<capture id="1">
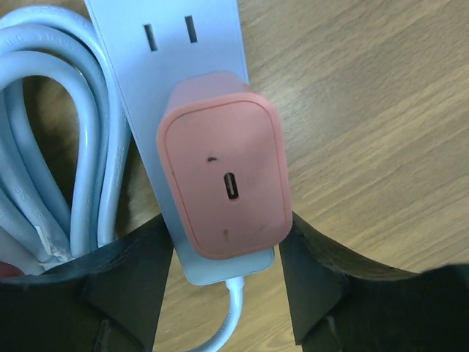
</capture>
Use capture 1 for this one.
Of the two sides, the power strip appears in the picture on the left.
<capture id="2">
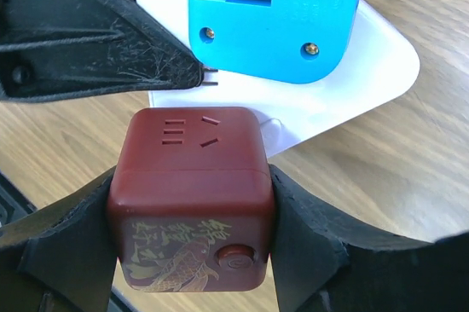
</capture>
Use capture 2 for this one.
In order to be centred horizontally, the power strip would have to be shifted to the left.
